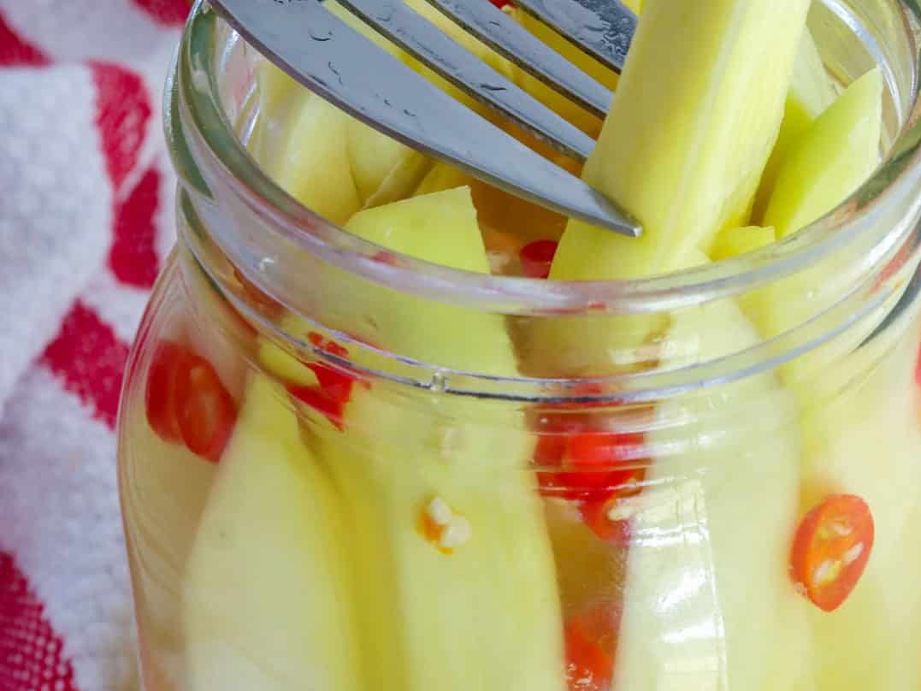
pixel 363,157/the jar rim at 527,294 farther from lens - Pixel 363,157
lens-to-fork tine at 421,113 distance - 0.236m
the pickled mango slice at 724,6 distance to camera - 0.220m
closer to viewer pixel 662,130 vs pixel 14,340 - Pixel 662,130
direct distance the pickled mango slice at 724,6–the jar rim at 527,294 - 0.029m
distance camera to pixel 439,212 - 0.235m
